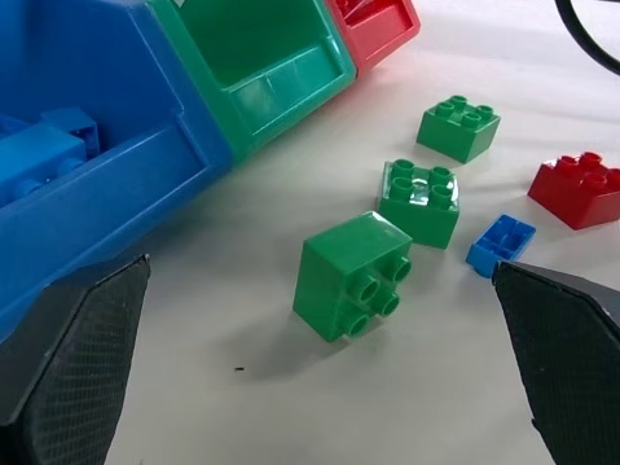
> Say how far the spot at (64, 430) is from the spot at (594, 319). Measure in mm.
74 mm
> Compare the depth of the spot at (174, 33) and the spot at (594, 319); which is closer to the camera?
The spot at (594, 319)
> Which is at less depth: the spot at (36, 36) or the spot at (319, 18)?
The spot at (36, 36)
